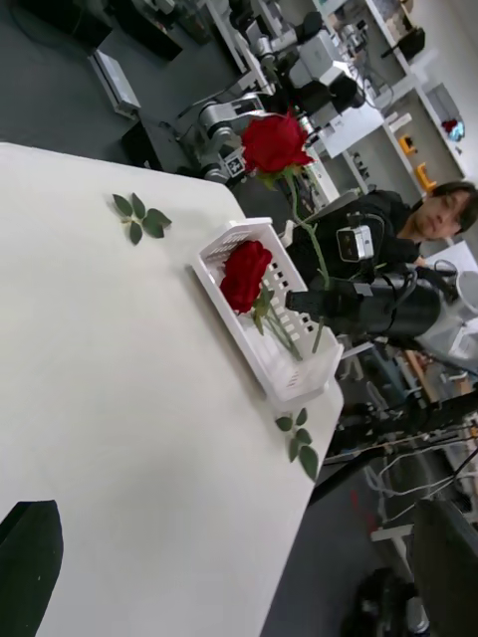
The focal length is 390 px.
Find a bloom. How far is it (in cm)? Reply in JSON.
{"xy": [244, 271], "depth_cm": 80.1}
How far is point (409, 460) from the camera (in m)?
3.57
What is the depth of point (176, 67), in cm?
347.9
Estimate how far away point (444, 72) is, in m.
3.88
